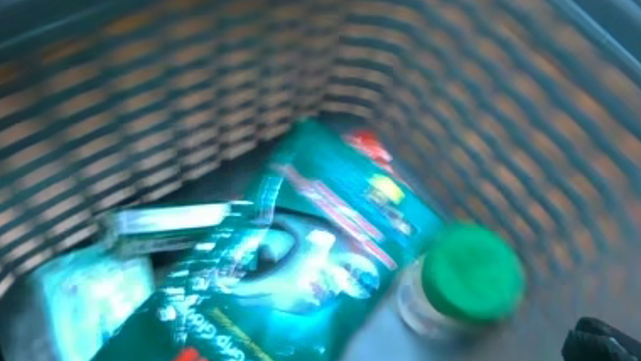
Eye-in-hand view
lens-to-surface at x=16, y=68 distance: 25 cm.
measured depth of the surface at x=296, y=144: 46 cm.
the surface at x=237, y=334 observed depth: 38 cm.
the surface at x=599, y=157–the surface at x=110, y=210 distance: 33 cm.
the surface at x=110, y=210 camera depth: 40 cm.
measured depth of the surface at x=90, y=85: 29 cm.
distance camera to the surface at x=452, y=147: 44 cm.
